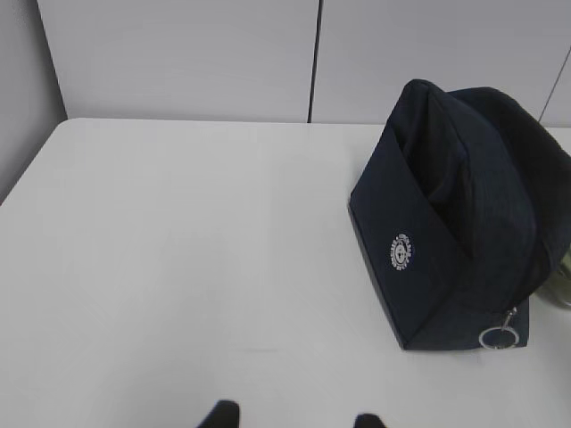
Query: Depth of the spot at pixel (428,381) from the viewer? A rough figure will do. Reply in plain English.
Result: Depth: 0.36m.
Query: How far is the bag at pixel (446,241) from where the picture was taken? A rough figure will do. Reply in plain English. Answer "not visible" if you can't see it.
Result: Close to 0.34m.
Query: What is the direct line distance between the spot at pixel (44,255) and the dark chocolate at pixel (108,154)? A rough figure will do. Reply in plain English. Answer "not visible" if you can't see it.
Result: not visible
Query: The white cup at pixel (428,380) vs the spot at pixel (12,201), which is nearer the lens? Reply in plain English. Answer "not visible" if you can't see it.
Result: not visible
